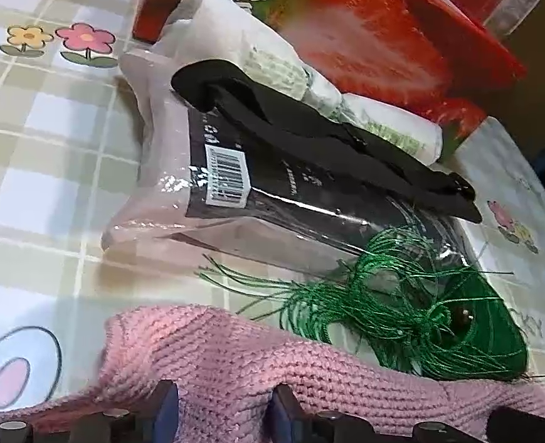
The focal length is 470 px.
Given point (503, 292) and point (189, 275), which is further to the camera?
point (503, 292)

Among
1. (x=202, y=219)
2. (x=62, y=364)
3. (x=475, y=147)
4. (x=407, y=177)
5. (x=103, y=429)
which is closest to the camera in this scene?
(x=103, y=429)

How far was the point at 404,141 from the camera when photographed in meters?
0.34

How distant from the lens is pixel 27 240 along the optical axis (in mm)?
167

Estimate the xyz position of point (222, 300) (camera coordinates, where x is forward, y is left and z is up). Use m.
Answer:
(0.198, 0.021, -0.034)

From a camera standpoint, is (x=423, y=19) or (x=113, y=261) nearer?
(x=113, y=261)

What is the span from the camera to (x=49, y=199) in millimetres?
185

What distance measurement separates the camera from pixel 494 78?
0.35 meters

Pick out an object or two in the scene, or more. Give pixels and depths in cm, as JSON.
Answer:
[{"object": "barcode label", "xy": [229, 185], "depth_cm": 18.0}]

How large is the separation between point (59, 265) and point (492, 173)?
0.47 meters

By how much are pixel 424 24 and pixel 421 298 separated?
202mm

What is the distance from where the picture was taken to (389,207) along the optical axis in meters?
0.24

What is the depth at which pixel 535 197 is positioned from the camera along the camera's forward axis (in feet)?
1.79

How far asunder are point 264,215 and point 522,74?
11.69 inches

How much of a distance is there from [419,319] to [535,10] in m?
0.62

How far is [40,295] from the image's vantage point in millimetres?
156

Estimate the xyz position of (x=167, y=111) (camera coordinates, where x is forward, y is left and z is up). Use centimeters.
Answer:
(19.8, 4.5, 4.9)

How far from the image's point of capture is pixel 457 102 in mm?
365
